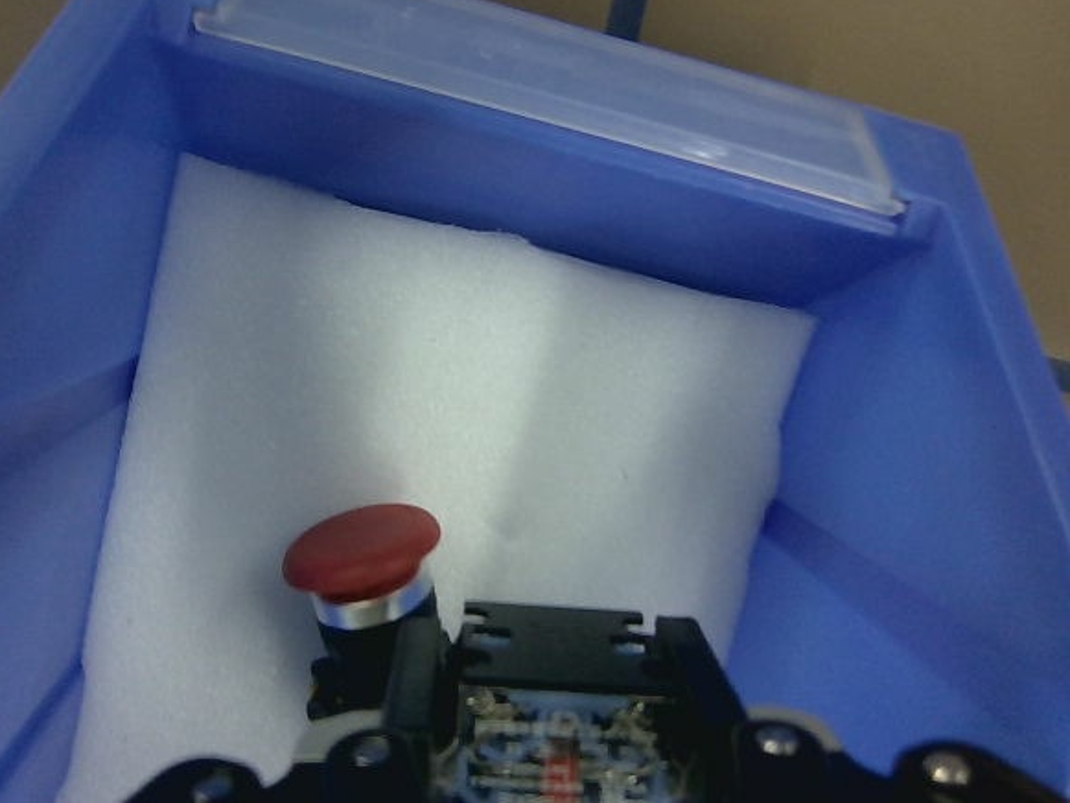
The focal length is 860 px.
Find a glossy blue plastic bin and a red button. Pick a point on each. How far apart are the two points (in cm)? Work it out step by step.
Glossy blue plastic bin: pixel (908, 610), depth ≈ 18.0 cm
Red button: pixel (363, 553), depth ≈ 19.8 cm
Offset in the image plane ≈ 11.7 cm
Depth offset = 19.8 - 18.0 = 1.8 cm
Straight-line distance = √(offset in the image plane² + depth offset²) = √(11.7² + 1.8²) = 11.8 cm
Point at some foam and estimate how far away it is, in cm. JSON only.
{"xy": [343, 356], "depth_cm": 22.0}
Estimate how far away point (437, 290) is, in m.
0.220
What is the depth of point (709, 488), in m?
0.236
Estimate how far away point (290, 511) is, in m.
0.225
